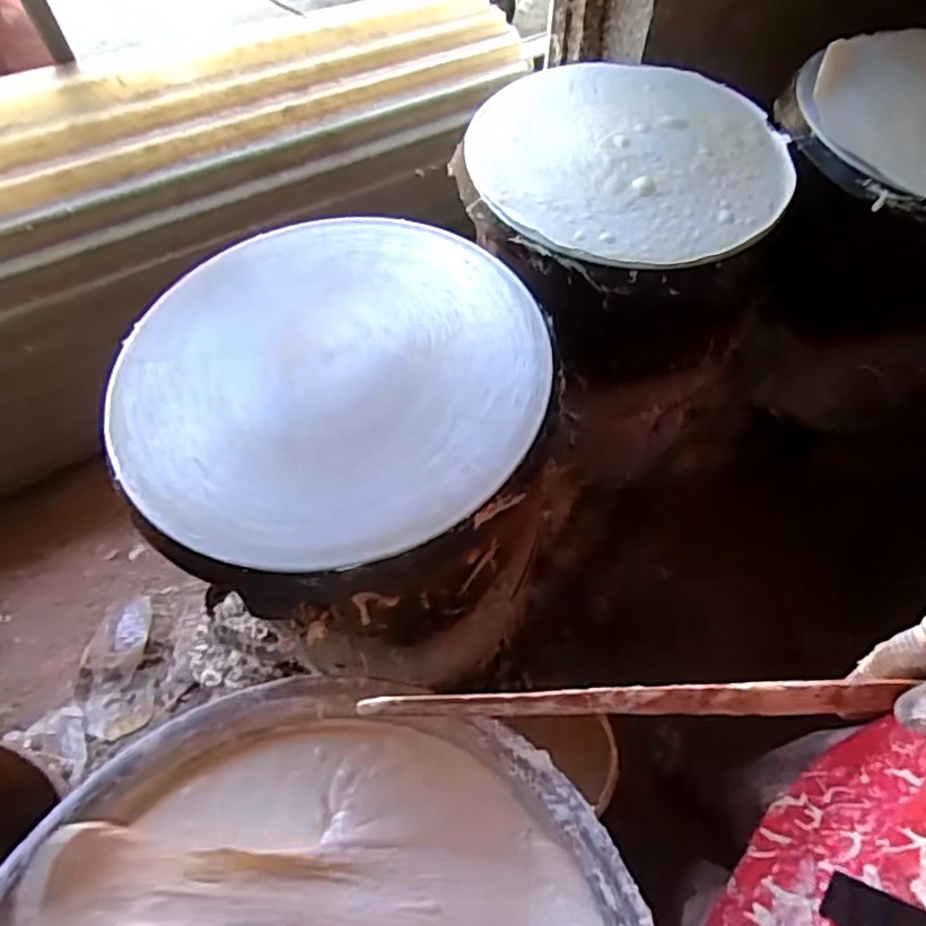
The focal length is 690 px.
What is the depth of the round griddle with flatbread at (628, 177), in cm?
78.2
